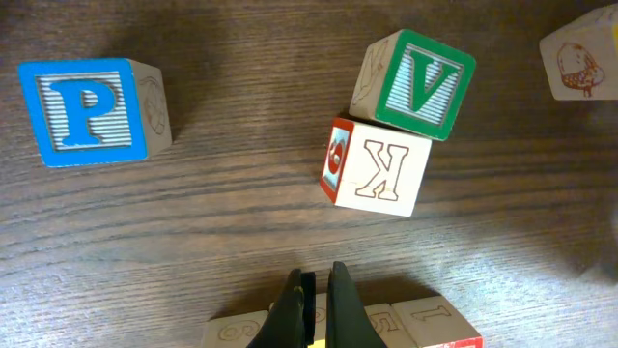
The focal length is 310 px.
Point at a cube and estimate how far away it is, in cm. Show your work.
Pixel: (95, 98)
Endpoints: (91, 59), (100, 163)
Size in pixels = sqrt((100 - 91)^2 + (163 - 59)^2) = 104 px
Physical size: about 3.0 cm
Distance = focal length * physical size / size in pixels = 310 * 3.0 / 104 = 8.9 cm
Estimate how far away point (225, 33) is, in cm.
12.1
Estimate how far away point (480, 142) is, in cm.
14.8
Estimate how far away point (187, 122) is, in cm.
12.6
